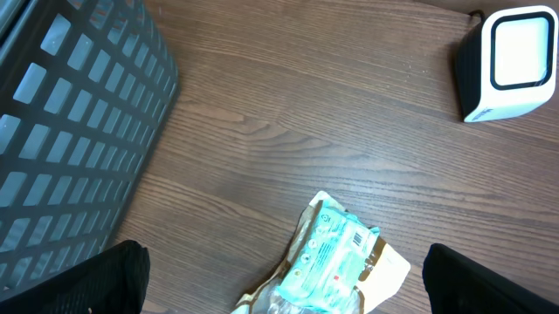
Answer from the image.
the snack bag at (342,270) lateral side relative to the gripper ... right
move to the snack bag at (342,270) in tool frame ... 2.9 inches to the right, 7.7 inches down, 6.7 inches forward
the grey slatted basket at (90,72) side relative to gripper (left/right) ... left
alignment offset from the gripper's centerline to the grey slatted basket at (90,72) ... 6.0 inches to the left, 1.3 inches up
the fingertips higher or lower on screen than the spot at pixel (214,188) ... lower
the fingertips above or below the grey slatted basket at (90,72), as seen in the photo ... below
